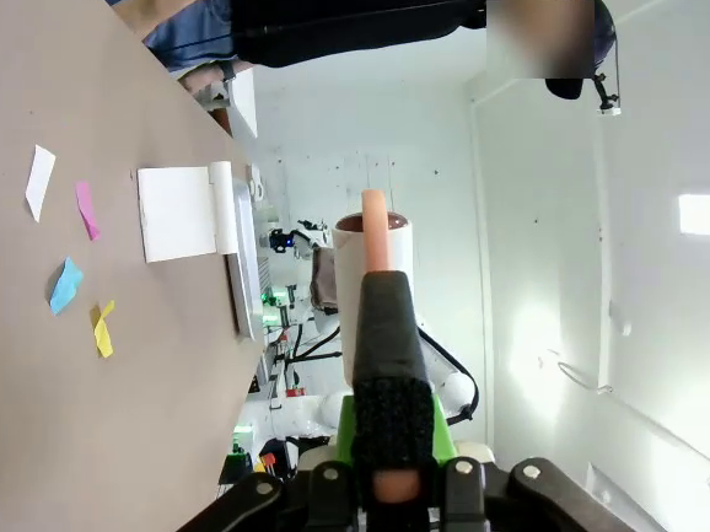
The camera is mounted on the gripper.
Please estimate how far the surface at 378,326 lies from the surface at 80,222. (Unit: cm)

29.0 cm

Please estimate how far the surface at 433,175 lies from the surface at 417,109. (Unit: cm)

63.3 cm

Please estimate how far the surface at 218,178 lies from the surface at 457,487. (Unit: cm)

46.3 cm

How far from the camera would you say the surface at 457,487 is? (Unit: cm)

8.7 cm

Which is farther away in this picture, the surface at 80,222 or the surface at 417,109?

The surface at 417,109

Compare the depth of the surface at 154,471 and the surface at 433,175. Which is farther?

The surface at 433,175

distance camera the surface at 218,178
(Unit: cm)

48.7 cm

